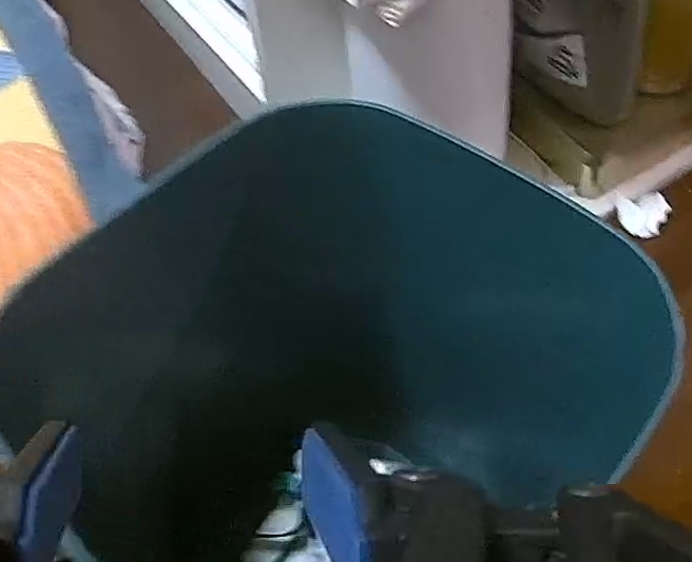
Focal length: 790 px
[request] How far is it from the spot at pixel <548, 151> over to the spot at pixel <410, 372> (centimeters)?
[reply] 51.8 cm.
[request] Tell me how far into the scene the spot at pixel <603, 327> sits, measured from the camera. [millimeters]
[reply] 317 mm.
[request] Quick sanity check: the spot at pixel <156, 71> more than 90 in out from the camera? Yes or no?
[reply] No.
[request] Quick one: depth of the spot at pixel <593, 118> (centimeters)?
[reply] 85.0 cm.
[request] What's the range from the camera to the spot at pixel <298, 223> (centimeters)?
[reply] 38.9 cm.
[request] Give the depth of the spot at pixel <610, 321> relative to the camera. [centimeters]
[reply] 31.2 cm.
